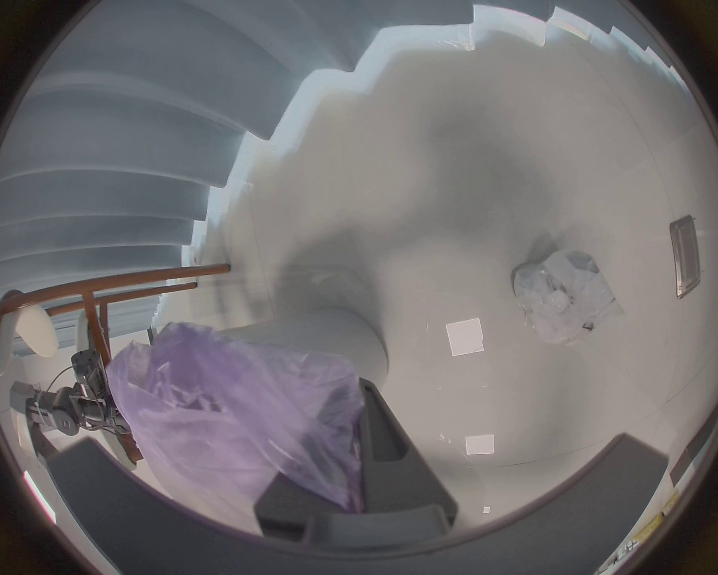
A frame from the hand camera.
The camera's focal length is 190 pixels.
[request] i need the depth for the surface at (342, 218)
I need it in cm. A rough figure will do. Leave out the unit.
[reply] 31
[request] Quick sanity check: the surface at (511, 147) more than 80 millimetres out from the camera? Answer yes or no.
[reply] Yes
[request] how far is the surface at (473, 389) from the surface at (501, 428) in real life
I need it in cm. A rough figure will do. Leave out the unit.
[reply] 9
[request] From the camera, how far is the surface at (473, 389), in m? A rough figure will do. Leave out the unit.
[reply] 0.24
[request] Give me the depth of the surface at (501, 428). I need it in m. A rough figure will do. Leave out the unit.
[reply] 0.22
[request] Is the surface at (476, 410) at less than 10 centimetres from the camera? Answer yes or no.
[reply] No
